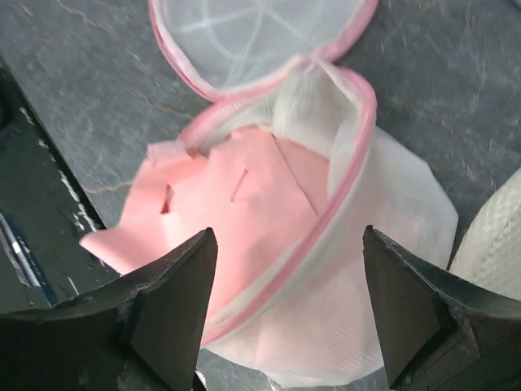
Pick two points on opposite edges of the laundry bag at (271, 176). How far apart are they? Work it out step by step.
True span ~ 16.8 cm
Endpoints: (157, 144), (454, 228)
Span in pixels = sqrt((454 - 157)**2 + (228 - 144)**2) = 309 px
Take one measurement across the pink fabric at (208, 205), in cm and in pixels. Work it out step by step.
True span ~ 8.9 cm
Endpoints: (145, 159), (278, 256)
Span in pixels = sqrt((278 - 145)**2 + (256 - 159)**2) = 165 px
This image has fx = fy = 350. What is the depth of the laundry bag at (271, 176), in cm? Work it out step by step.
Distance = focal length * true span / span in pixels = 350 * 16.8 / 309 = 19.0 cm
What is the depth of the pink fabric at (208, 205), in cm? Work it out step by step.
Distance = focal length * true span / span in pixels = 350 * 8.9 / 165 = 18.9 cm
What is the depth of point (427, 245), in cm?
19.0
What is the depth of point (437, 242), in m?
0.188
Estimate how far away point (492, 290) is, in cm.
17.0
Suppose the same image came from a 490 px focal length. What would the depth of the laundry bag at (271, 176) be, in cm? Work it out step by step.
Distance = focal length * true span / span in pixels = 490 * 16.8 / 309 = 26.6 cm
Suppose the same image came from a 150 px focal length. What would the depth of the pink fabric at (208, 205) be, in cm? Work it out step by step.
Distance = focal length * true span / span in pixels = 150 * 8.9 / 165 = 8.1 cm
